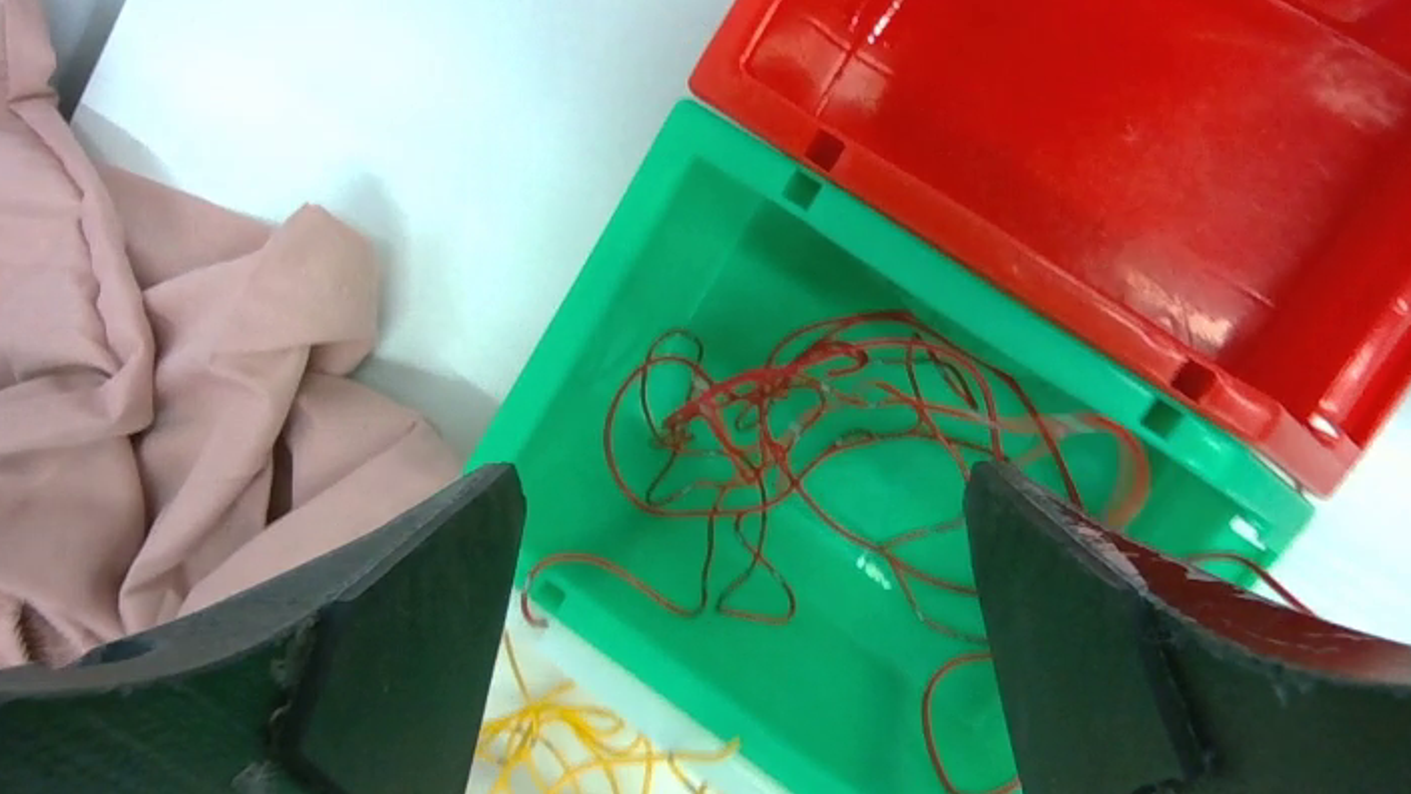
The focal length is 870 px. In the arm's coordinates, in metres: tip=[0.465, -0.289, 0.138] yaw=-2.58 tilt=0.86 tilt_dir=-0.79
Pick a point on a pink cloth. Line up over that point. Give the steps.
Pink cloth: at (147, 450)
Where the gripper would land: (837, 410)
Offset right in the image ≈ -0.228 m
Offset up in the image ≈ -0.015 m
Image right, in the arm's axes = (cos(yaw), sin(yaw)) = (cos(-2.58), sin(-2.58)) = (-0.846, -0.533)
Image up, in the arm's axes = (-sin(yaw), cos(yaw)) = (0.533, -0.846)
Move = offset right × image right + offset up × image up = -0.228 × (-0.846, -0.533) + (-0.015) × (0.533, -0.846) = (0.185, 0.134) m
Goal = tip + move = (0.465, -0.289) + (0.185, 0.134) = (0.650, -0.155) m
Length of the move = √(0.185² + 0.134²) = 0.228 m
Lined up before the move (within 0.02 m)? 0.228 ≥ 0.02, so no
